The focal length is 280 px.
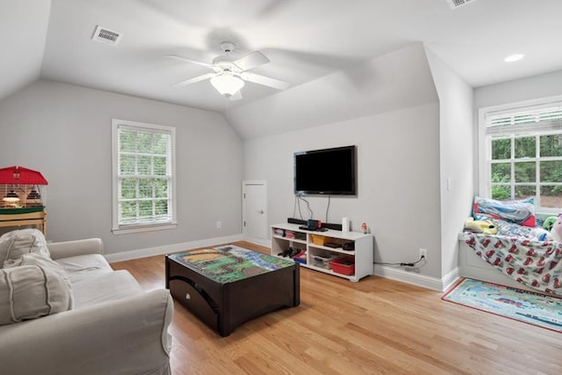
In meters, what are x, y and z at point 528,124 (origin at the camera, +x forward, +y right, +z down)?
(3.67, 3.23, -0.83)

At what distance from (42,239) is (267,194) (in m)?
3.45

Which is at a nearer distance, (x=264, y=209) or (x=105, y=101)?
(x=105, y=101)

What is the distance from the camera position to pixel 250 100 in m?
4.68

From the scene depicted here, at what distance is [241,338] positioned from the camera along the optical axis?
7.16ft

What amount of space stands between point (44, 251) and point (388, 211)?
3430 mm

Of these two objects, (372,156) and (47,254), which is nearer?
(47,254)

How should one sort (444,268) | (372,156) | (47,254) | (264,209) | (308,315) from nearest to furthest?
(47,254) < (308,315) < (444,268) < (372,156) < (264,209)

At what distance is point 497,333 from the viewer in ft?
7.33

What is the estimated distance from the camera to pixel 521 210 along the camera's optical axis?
3.54 m

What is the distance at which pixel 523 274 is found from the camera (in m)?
3.03

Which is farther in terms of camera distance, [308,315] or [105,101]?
[105,101]

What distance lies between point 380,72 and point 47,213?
14.8ft

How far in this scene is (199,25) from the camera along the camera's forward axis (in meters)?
2.38

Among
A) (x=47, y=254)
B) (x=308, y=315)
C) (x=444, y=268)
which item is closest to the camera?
(x=47, y=254)

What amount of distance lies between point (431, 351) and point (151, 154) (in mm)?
4429

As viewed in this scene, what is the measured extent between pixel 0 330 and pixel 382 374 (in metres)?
1.95

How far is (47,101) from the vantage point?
3.68 m

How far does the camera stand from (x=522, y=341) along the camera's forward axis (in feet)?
6.94

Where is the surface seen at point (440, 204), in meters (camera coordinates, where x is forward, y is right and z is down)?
(3.10, 1.76, 0.18)

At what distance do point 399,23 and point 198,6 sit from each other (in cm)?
167

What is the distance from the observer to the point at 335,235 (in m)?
3.63

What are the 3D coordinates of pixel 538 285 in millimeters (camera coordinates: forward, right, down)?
(2941, 2676, 1013)
